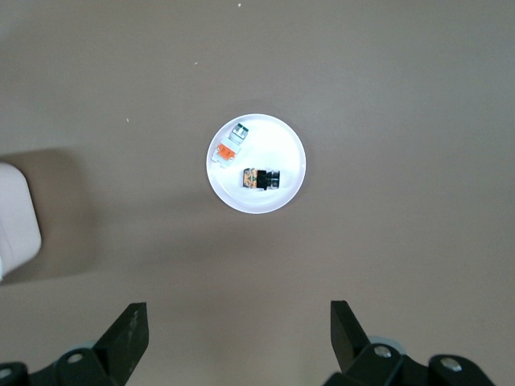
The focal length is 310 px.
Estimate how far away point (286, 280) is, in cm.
62.6
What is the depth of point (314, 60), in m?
0.566
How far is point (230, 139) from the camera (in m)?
0.562
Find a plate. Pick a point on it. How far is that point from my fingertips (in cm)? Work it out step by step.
Where the fingertips would meet: pixel (238, 307), depth ≈ 16.4 cm
Plate: pixel (270, 146), depth ≈ 58.4 cm
Forward = object depth − fingertip depth = 58.4 − 16.4 = 42.0 cm
Right of the fingertips ≈ 3.2 cm
Down from the fingertips ≈ -14.9 cm
Total distance = √(forward² + right² + down²) = √(42.0² + 3.2² + (-14.9)²) = 44.7 cm
